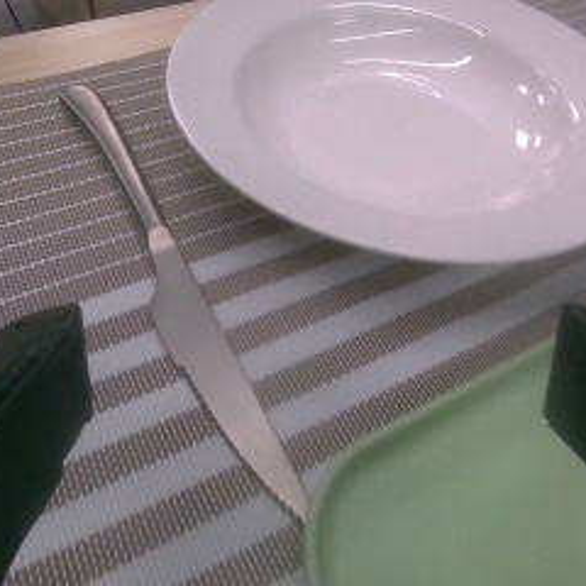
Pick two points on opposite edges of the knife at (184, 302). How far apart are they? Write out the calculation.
Real size ≈ 2.0 cm
Opposite edges: (154, 318), (202, 293)
Size in the image = √((202 − 154)² + (318 − 293)²) = 54 px
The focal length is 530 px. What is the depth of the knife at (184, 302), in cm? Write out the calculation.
Depth = focal length × real size ÷ size in the image = 530 × 2.0 ÷ 54 = 19.6 cm
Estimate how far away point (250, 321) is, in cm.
19.4
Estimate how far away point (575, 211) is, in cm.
19.7
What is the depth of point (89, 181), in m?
0.231
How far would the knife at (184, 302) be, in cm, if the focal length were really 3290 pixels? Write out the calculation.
Depth = focal length × real size ÷ size in the image = 3290 × 2.0 ÷ 54 = 121.9 cm
